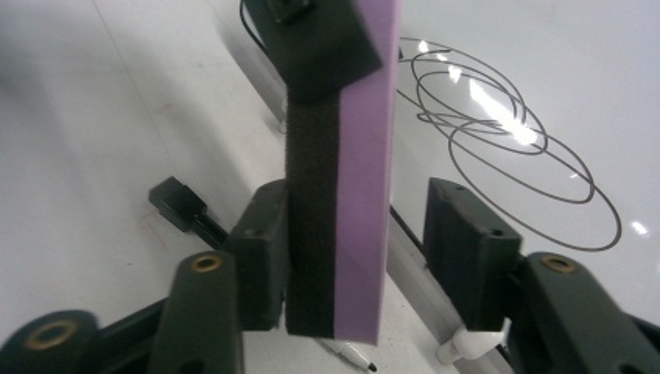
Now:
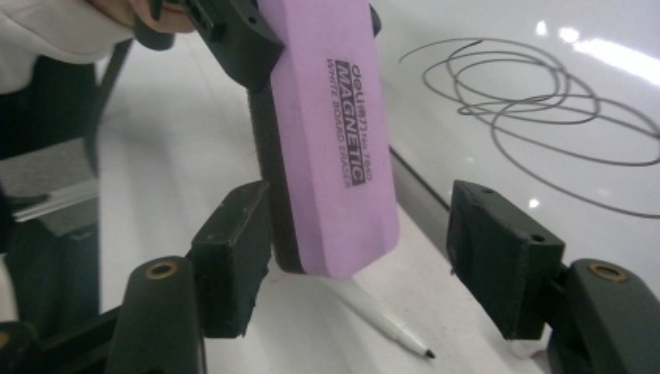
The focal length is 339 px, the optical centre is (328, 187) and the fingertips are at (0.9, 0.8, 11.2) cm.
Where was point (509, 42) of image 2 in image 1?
[478, 61]
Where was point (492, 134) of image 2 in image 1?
[449, 147]
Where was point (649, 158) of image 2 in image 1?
[582, 197]
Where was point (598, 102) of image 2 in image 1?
[547, 139]
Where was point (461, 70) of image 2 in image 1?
[425, 75]
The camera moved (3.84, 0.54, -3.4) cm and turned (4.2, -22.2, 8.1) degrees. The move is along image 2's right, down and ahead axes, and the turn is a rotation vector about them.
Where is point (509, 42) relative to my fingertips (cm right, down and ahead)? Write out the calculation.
Match in image 1: (478, 61)
Lens distortion: small
With the camera's turn undone = (478, 61) rotated by (-4.2, 22.2, -8.1) degrees = (644, 21)
Parallax in x = 644 - 509 = 135 px
Pixels from centre = 644 - 328 = 316 px
Depth = (focal length * move right - pixels from centre * move ahead) / parallax = (339 * 3.84 - 316 * (-3.4)) / 135 = (1301.76 - (-1074.4)) / 135 = 2376.16 / 135 = 17.6 cm
Right of the camera = (x - centre x) * depth / focal length = (509 - 328) * 17.6 / 339 = 9.4 cm
Down from the camera = (y - centre y) * depth / focal length = (42 - 187) * 17.6 / 339 = -7.5 cm
Offset = (right, down, depth) - fingertips = (9.4, -7.5, 17.6) - (0.9, 0.8, 11.2) = (8.5, -8.3, 6.4) cm
Between the fingers? no
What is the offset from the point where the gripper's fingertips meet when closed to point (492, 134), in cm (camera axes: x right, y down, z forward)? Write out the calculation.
Match in image 1: (449, 147)
Lens distortion: small
With the camera's turn undone = (449, 147) rotated by (-4.2, 22.2, -8.1) degrees = (621, 134)
Parallax in x = 621 - 492 = 129 px
Pixels from centre = 621 - 328 = 293 px
Depth = (focal length * move right - pixels from centre * move ahead) / parallax = (339 * 3.84 - 293 * (-3.4)) / 129 = (1301.76 - (-996.2)) / 129 = 2297.96 / 129 = 17.8 cm
Right of the camera = (x - centre x) * depth / focal length = (492 - 328) * 17.8 / 339 = 8.6 cm
Down from the camera = (y - centre y) * depth / focal length = (134 - 187) * 17.8 / 339 = -2.8 cm
Offset = (right, down, depth) - fingertips = (8.6, -2.8, 17.8) - (0.9, 0.8, 11.2) = (7.7, -3.6, 6.6) cm
Between the fingers? no
